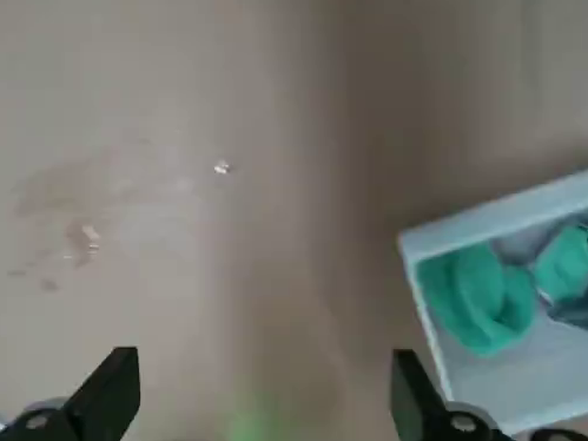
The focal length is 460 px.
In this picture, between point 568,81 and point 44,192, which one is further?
point 44,192

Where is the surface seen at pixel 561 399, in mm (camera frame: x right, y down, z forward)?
(314, 210, 539)

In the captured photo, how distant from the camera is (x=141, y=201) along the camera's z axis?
541 millimetres

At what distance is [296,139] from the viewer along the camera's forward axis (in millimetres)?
515

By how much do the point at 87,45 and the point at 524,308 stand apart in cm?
57.3

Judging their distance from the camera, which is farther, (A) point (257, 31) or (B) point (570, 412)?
(B) point (570, 412)

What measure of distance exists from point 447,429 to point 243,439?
0.63 m

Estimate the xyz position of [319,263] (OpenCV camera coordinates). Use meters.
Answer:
(0.032, 0.053, 0.566)

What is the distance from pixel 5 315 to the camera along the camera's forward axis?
595 millimetres

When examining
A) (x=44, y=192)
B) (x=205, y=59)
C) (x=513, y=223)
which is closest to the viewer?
(x=513, y=223)

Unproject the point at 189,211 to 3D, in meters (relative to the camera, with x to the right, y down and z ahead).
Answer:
(-0.125, -0.011, 0.545)

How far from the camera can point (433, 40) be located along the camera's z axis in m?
0.48

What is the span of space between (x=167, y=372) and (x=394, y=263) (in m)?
0.34

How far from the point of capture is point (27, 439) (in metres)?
0.09

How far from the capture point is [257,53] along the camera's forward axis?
0.48 metres

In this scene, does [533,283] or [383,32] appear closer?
[383,32]

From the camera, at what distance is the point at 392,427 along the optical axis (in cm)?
65.0

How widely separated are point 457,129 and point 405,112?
0.06m

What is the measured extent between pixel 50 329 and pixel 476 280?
0.54 m

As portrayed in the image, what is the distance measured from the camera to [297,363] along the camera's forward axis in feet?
2.02

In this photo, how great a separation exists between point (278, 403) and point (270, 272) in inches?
7.92

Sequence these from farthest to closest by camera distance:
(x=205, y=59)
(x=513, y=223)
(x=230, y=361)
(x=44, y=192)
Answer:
(x=230, y=361)
(x=44, y=192)
(x=205, y=59)
(x=513, y=223)

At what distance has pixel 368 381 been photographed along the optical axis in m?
0.62
